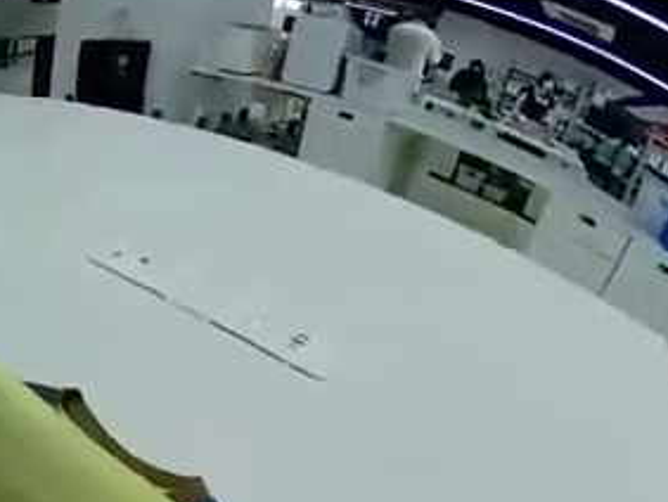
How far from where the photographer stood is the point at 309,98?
236.2 cm

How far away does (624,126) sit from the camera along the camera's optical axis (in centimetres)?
507.6

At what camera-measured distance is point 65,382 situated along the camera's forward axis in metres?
0.33

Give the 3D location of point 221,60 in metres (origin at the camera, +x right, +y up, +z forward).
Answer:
(-0.559, 1.068, 2.545)

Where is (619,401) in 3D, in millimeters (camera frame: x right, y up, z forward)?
(350, -154, 517)

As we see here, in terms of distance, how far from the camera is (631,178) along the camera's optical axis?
4775mm

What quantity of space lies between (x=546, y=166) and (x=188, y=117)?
2.02m

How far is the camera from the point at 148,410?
12.77 inches

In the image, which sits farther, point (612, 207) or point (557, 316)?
point (612, 207)

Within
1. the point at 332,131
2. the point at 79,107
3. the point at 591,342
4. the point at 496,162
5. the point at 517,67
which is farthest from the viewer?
the point at 517,67

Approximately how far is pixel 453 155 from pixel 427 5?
2.60 metres

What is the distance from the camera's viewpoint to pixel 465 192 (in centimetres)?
459.5

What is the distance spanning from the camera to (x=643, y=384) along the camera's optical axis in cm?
57.8

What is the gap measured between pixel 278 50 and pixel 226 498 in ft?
8.56

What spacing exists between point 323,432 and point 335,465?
0.105ft

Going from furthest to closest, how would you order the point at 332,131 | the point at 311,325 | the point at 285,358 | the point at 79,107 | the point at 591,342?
1. the point at 332,131
2. the point at 79,107
3. the point at 591,342
4. the point at 311,325
5. the point at 285,358

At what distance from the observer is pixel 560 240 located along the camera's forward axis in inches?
82.25

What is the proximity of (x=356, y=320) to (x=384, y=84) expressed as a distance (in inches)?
78.94

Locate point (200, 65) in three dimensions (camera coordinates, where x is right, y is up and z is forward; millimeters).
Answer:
(-737, 1153, 2784)

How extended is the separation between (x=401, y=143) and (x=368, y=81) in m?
0.36

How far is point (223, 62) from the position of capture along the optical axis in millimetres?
2545

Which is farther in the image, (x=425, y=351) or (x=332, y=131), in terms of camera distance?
(x=332, y=131)

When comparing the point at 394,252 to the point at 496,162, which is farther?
the point at 496,162
